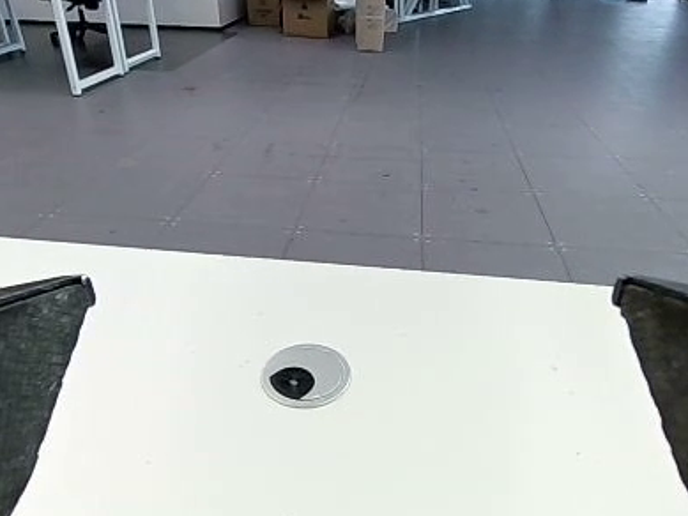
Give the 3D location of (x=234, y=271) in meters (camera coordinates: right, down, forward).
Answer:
(-0.090, 0.011, 0.445)

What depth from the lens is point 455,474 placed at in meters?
0.29

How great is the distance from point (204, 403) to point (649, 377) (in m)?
0.28

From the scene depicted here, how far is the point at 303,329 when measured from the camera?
0.38m

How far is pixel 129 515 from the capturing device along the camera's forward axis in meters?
0.27

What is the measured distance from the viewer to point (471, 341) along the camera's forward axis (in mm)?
371

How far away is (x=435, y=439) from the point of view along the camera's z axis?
1.000ft

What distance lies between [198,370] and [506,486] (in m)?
0.20

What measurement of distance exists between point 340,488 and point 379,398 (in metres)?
0.07

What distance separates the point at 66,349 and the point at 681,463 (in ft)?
0.34

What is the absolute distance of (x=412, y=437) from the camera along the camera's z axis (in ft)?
1.00

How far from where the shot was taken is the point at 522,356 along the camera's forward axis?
35.9 centimetres

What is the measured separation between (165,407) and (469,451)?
181 mm

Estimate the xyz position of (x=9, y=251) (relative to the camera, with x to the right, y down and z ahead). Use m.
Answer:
(-0.288, -0.005, 0.473)

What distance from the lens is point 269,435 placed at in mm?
309

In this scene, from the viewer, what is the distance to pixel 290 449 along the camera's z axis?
0.30 meters

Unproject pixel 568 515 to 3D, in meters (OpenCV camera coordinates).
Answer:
(0.112, 0.129, 0.266)

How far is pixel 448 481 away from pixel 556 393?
98 mm
